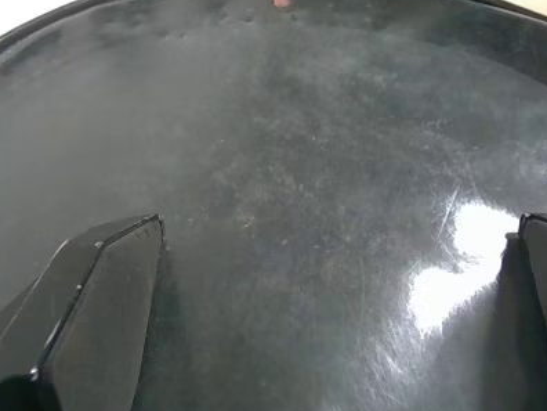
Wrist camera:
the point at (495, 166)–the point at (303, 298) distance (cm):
5.0
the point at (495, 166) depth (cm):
11.5
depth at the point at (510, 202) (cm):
11.0
